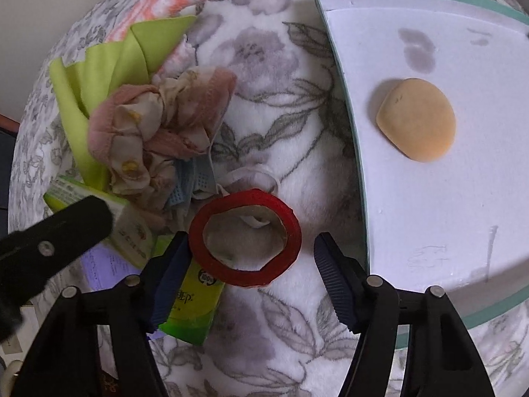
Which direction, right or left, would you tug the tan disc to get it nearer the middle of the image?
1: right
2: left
2

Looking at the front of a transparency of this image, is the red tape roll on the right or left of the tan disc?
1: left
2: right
1

